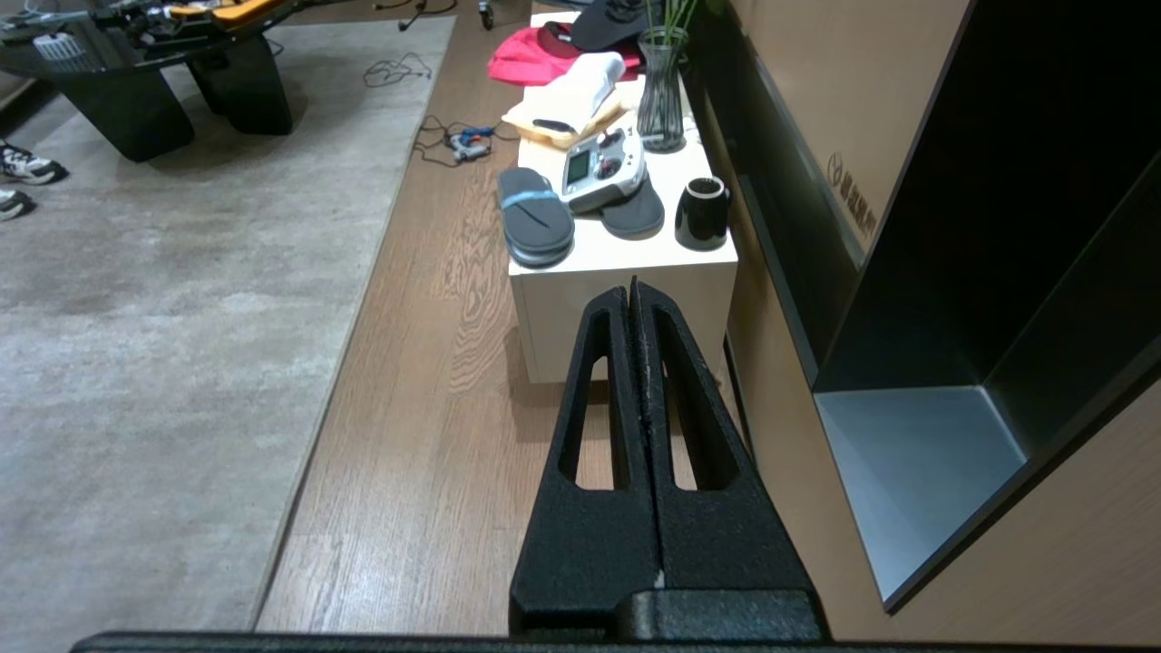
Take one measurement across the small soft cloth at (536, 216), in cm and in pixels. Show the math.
Real size ~ 11.3 cm
Opposite edges: (502, 222), (567, 211)
Size in the image = sqrt((567 - 502)**2 + (222 - 211)**2) = 66 px
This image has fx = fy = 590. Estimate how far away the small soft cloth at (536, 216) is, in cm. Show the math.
Distance = focal length * real size / size in the image = 590 * 11.3 / 66 = 101.0 cm
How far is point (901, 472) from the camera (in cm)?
70.7
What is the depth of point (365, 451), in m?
1.220
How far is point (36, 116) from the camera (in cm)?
236.5
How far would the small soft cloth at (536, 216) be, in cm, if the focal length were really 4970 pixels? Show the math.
Distance = focal length * real size / size in the image = 4970 * 11.3 / 66 = 850.9 cm
